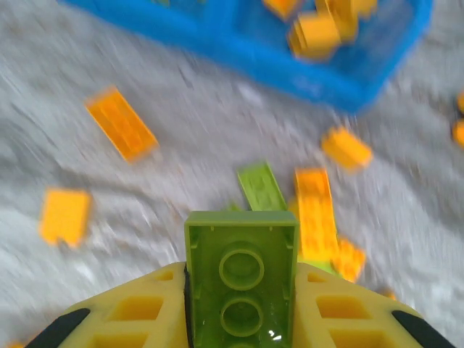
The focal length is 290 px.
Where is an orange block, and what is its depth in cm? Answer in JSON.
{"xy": [65, 215], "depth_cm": 22.8}
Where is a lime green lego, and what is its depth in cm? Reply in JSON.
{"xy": [242, 253], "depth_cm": 8.2}
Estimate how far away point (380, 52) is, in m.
0.245
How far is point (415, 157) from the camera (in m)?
0.308
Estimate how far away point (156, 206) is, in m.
0.255
